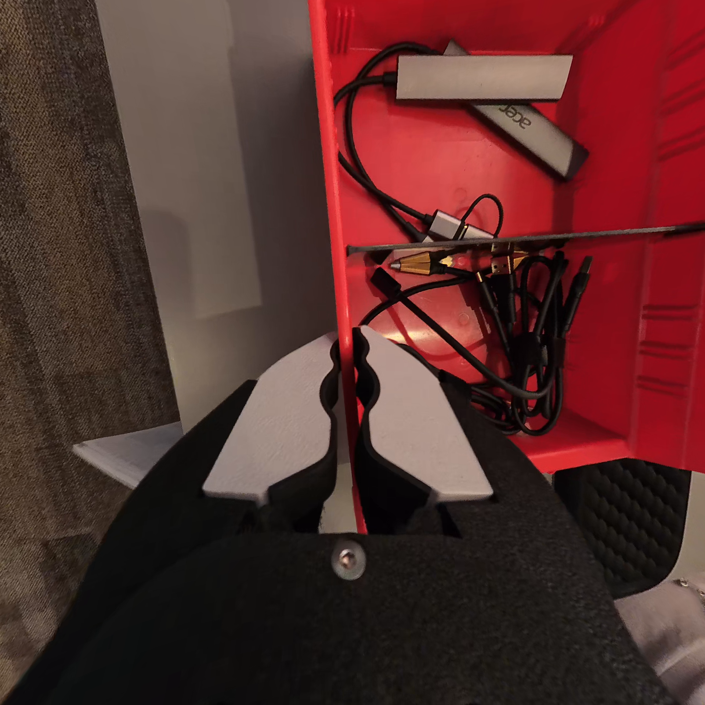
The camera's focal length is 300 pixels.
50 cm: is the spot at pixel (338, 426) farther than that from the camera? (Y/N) N
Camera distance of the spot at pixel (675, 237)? 17.2 cm
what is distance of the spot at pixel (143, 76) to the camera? 17.1 cm
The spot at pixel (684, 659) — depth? 26.2 cm
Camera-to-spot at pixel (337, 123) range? 18.7 cm
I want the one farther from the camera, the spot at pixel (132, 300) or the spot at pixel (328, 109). The spot at pixel (132, 300)
